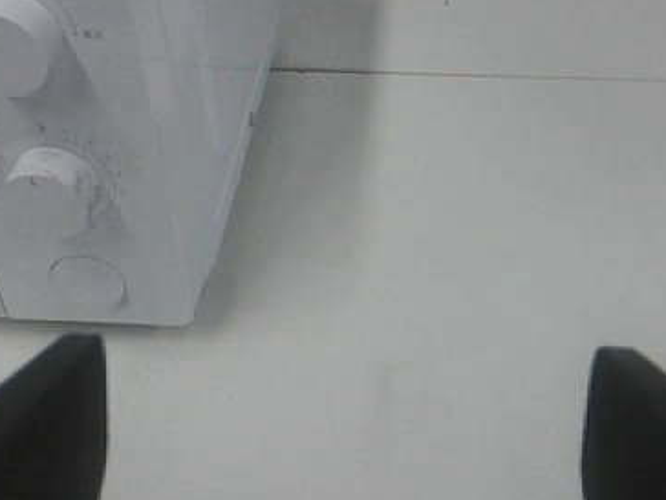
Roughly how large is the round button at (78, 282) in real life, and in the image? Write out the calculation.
Physical span ≈ 3.5 cm
Edges: (52, 282), (125, 282)
Span in pixels = 125 - 52 = 73 px
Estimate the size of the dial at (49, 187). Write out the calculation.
Physical span ≈ 3.8 cm
Edges: (12, 168), (99, 212)
Span in pixels = √((99 - 12)² + (212 - 168)²) = 97 px
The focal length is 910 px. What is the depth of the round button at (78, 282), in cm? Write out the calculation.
Depth = focal length · physical span / span in pixels = 910 · 3.5 / 73 = 43.6 cm
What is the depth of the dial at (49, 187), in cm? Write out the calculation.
Depth = focal length · physical span / span in pixels = 910 · 3.8 / 97 = 35.6 cm
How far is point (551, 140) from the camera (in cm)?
56.8
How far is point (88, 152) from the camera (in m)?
0.38
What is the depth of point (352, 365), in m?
0.45
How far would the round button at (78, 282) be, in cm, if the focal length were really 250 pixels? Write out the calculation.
Depth = focal length · physical span / span in pixels = 250 · 3.5 / 73 = 12.0 cm
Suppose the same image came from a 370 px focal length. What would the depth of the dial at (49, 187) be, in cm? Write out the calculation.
Depth = focal length · physical span / span in pixels = 370 · 3.8 / 97 = 14.5 cm
